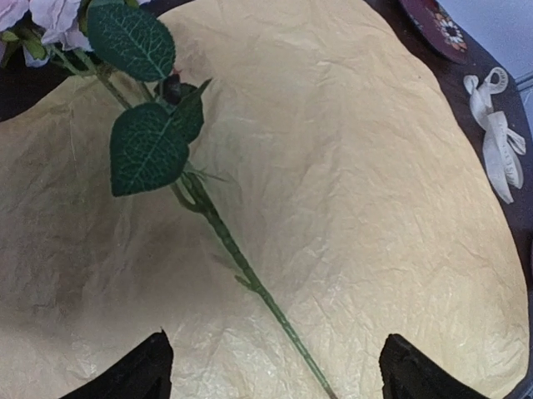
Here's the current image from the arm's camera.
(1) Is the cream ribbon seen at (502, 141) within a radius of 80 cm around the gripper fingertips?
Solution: Yes.
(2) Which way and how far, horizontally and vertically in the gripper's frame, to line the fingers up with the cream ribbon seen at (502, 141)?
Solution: 29.9 cm to the right, then 5.2 cm up.
